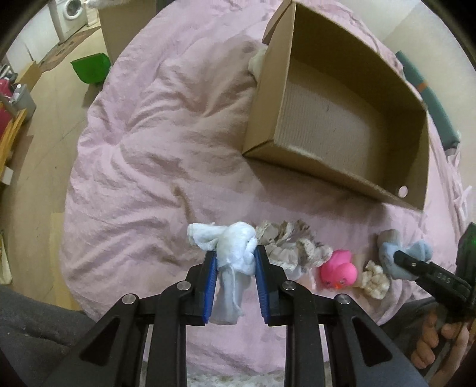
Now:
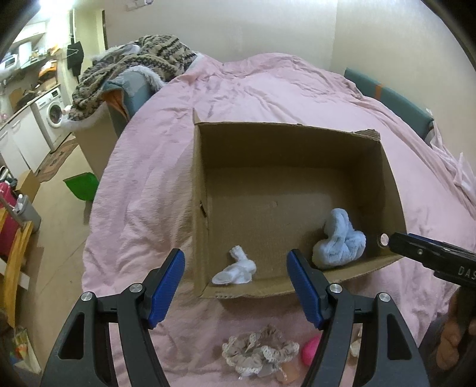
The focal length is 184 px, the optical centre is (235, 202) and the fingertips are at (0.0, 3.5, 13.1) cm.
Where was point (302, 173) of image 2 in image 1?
[353, 96]
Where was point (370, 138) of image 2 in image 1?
[419, 103]
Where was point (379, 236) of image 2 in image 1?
[399, 187]
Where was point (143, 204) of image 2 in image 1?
[184, 62]
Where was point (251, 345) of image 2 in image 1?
[284, 237]
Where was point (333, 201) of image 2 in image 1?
[371, 134]
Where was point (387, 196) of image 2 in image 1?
[419, 151]
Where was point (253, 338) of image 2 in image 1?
[289, 228]
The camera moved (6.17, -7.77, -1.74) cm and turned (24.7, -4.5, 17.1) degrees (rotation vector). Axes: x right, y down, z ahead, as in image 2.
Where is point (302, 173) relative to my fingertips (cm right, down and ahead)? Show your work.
In image 1: (353, 96)
Lens distortion: too large to triangulate
Depth ≈ 29.9 cm
Right of the camera ≈ 11.5 cm
Down from the camera ≈ -5.0 cm
Offset = (right, down, depth) - fingertips = (11.5, -5.0, 29.9) - (0.0, 3.5, 13.1) = (11.5, -8.5, 16.8) cm
If I closed now, would that point be between the fingertips? no
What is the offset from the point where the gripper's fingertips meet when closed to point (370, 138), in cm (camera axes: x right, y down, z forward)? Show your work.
In image 1: (419, 103)
Lens distortion: too large to triangulate
Depth ≈ 21.2 cm
Right of the camera ≈ 20.6 cm
Down from the camera ≈ -9.7 cm
Offset = (right, down, depth) - fingertips = (20.6, -9.7, 21.2) - (0.0, 3.5, 13.1) = (20.6, -13.2, 8.1) cm
If I closed now, would that point be between the fingertips? no
